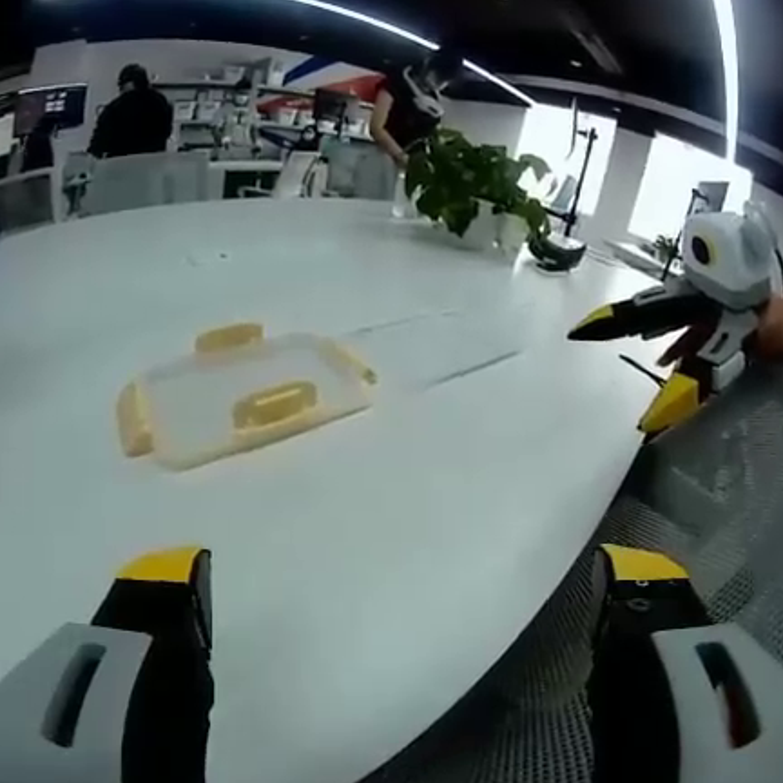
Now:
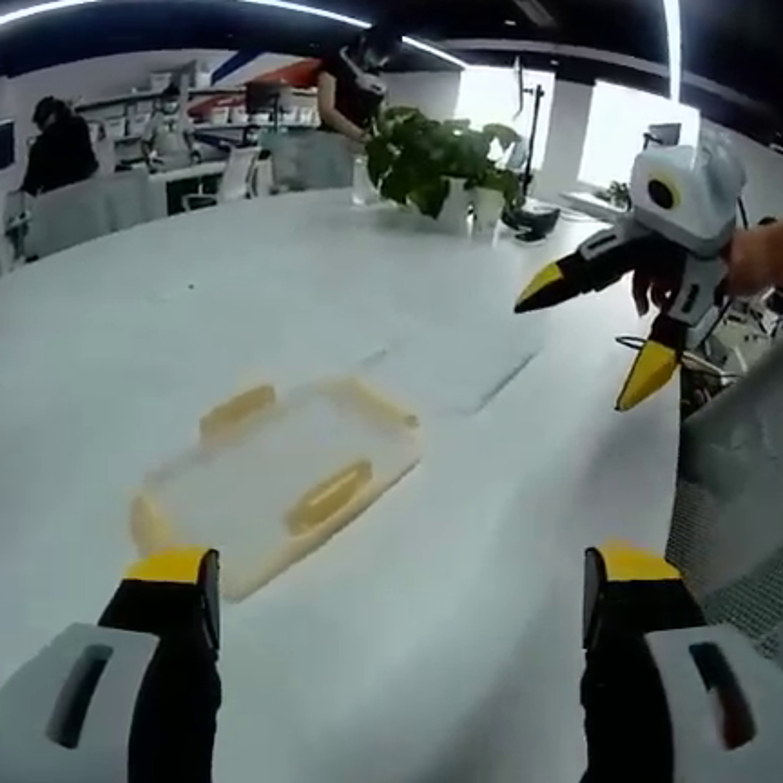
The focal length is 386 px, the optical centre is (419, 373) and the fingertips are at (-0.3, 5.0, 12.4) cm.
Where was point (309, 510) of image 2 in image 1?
[253, 407]
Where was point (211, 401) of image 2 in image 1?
[209, 328]
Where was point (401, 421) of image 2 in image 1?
[359, 373]
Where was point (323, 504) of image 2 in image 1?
[268, 407]
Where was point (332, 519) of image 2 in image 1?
[274, 424]
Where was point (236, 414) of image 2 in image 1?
[228, 340]
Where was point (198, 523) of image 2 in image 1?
[170, 409]
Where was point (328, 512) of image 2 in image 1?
[274, 417]
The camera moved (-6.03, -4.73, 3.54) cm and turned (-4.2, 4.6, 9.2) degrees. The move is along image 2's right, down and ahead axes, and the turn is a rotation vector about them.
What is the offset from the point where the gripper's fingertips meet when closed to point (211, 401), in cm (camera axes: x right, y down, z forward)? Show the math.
Match in image 1: (209, 328)
Lens distortion: too large to triangulate
Depth ~ 27.4 cm
Right of the camera ~ -16.5 cm
Down from the camera ~ 2.2 cm
From the fingertips = (right, down, depth) - fingertips = (-16.5, 2.2, 27.4) - (-0.3, 5.0, 12.4) = (-16.2, -2.8, 15.0) cm
Is that point where the fingertips would close? no
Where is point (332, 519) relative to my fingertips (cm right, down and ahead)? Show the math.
Match in image 1: (274, 424)
Lens distortion: small
With the camera's turn undone = (274, 424) rotated by (4.2, -4.6, -9.2) degrees = (247, 422)
Parallax in y = 422 - 519 = -97 px
Pixels from centre = 422 - 373 = 49 px
Depth = (focal length * move down - pixels from centre * move ahead) / parallax = (386 * (-4.73) - 49 * 3.54) / (-97) = (-1825.78 - 173.46) / (-97) = -1999.24 / (-97) = 20.6 cm
Right of the camera ~ -5.0 cm
Down from the camera ~ 8.3 cm
From the fingertips = (right, down, depth) - fingertips = (-5.0, 8.3, 20.6) - (-0.3, 5.0, 12.4) = (-4.7, 3.3, 8.2) cm
Is that point where the fingertips would close? no
